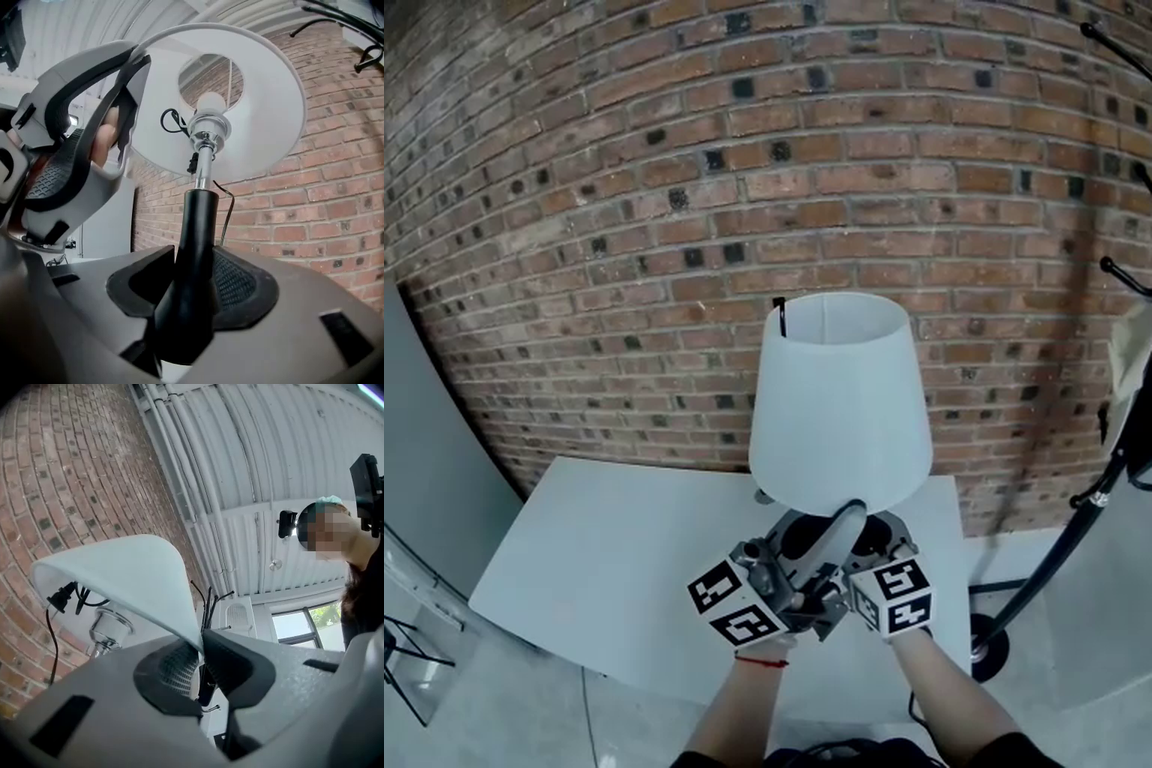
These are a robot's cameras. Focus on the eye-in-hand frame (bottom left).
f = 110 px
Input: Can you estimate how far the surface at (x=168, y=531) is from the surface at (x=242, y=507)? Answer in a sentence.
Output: Measured in 3D, the distance from the surface at (x=242, y=507) to the surface at (x=168, y=531) is 0.968 m.
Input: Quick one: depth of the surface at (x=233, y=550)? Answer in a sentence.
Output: The depth at the surface at (x=233, y=550) is 1.785 m.
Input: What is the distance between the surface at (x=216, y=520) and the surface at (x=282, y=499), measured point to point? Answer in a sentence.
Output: In the real scene, the surface at (x=216, y=520) and the surface at (x=282, y=499) are separated by 1.063 m, point to point.
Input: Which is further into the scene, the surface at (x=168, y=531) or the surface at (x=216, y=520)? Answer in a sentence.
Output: Checking the surface at (x=168, y=531) against the surface at (x=216, y=520), the farther from the camera turns out to be the surface at (x=216, y=520).
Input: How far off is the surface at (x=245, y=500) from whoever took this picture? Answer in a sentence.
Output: Measured from the camera, the surface at (x=245, y=500) is 1.274 m away.
